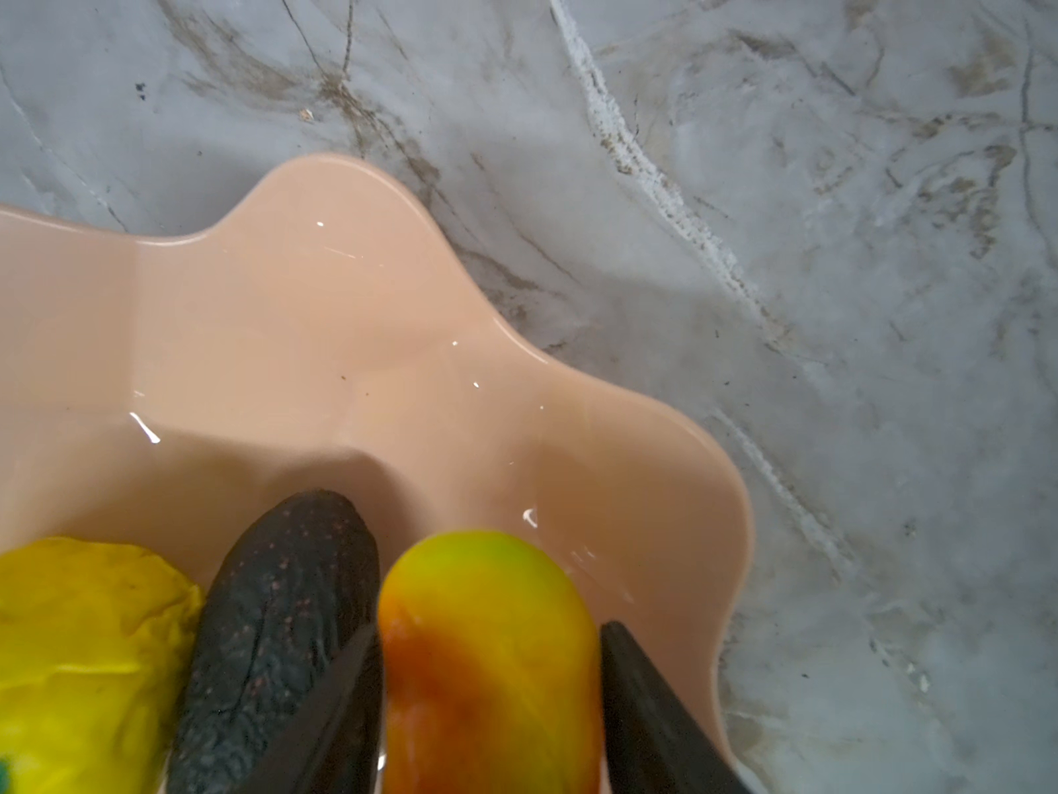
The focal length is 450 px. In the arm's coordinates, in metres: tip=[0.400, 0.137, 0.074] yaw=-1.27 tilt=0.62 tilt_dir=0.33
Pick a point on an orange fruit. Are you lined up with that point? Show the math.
Orange fruit: pixel (478, 584)
Spot straight below the gripper: (487, 646)
Error right in the picture ≈ -0.001 m
Error up in the picture ≈ 0.015 m
Picture right, in the arm's axes = (cos(yaw), sin(yaw)) = (cos(-1.27), sin(-1.27)) = (0.296, -0.955)
Picture up, in the arm's axes = (-sin(yaw), cos(yaw)) = (0.955, 0.296)
Move = error right × picture right + error up × picture up = -0.001 × (0.296, -0.955) + 0.015 × (0.955, 0.296) = (0.014, 0.005) m
New position = tip + move = (0.400, 0.137) + (0.014, 0.005) = (0.414, 0.142) m
Distance to move = √(0.014² + 0.005²) = 0.015 m
Lined up (within 0.02 m)? 0.015 < 0.02, so yes
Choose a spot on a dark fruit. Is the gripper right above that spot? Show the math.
Dark fruit: pixel (291, 604)
Spot straight below the gripper: (487, 646)
Error right in the picture ≈ -0.047 m
Error up in the picture ≈ 0.005 m
Picture right, in the arm's axes = (cos(yaw), sin(yaw)) = (cos(-1.27), sin(-1.27)) = (0.296, -0.955)
Picture up, in the arm's axes = (-sin(yaw), cos(yaw)) = (0.955, 0.296)
Move = error right × picture right + error up × picture up = -0.047 × (0.296, -0.955) + 0.005 × (0.955, 0.296) = (-0.009, 0.046) m
New position = tip + move = (0.400, 0.137) + (-0.009, 0.046) = (0.391, 0.183) m
Distance to move = √((-0.009)² + 0.046²) = 0.047 m
Lined up (within 0.02 m)? 0.047 ≥ 0.02, so no
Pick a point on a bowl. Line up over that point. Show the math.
Bowl: pixel (313, 309)
Spot straight below the gripper: (487, 646)
Error right in the picture ≈ -0.045 m
Error up in the picture ≈ 0.072 m
Picture right, in the arm's axes = (cos(yaw), sin(yaw)) = (cos(-1.27), sin(-1.27)) = (0.296, -0.955)
Picture up, in the arm's axes = (-sin(yaw), cos(yaw)) = (0.955, 0.296)
Move = error right × picture right + error up × picture up = -0.045 × (0.296, -0.955) + 0.072 × (0.955, 0.296) = (0.055, 0.064) m
New position = tip + move = (0.400, 0.137) + (0.055, 0.064) = (0.455, 0.201) m
Distance to move = √(0.055² + 0.064²) = 0.084 m
Lined up to begin with (within 0.02 m)? 0.084 ≥ 0.02, so no
